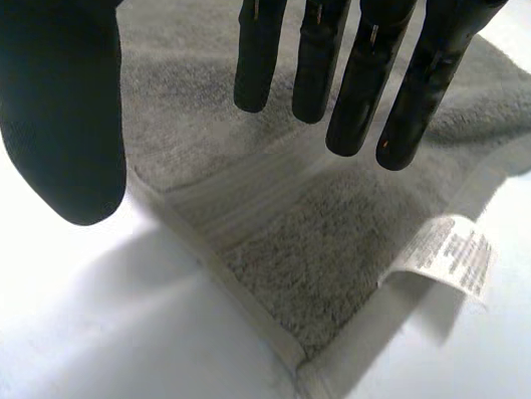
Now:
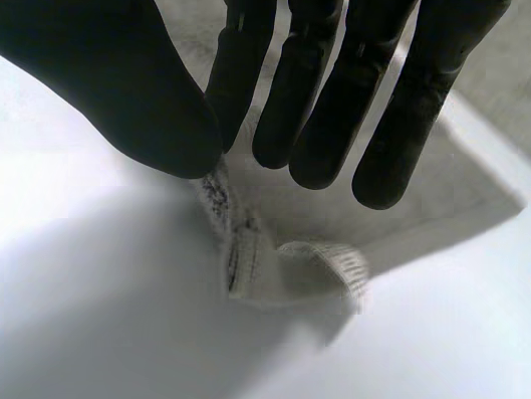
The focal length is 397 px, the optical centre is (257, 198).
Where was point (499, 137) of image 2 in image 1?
out of view
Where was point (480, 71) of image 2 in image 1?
out of view
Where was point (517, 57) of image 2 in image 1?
out of view
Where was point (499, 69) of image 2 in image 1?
out of view
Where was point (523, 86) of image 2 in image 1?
out of view
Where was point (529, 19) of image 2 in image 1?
out of view
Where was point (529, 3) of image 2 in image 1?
out of view
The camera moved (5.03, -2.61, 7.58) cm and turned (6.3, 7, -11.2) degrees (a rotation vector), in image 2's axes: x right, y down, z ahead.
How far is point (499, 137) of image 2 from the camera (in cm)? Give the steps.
Same point in image 1: out of view, so can't triangulate
Depth by eye ≈ 57.1 cm
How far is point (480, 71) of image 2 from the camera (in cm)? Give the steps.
Same point in image 1: out of view, so can't triangulate
Depth by eye ≈ 58.5 cm
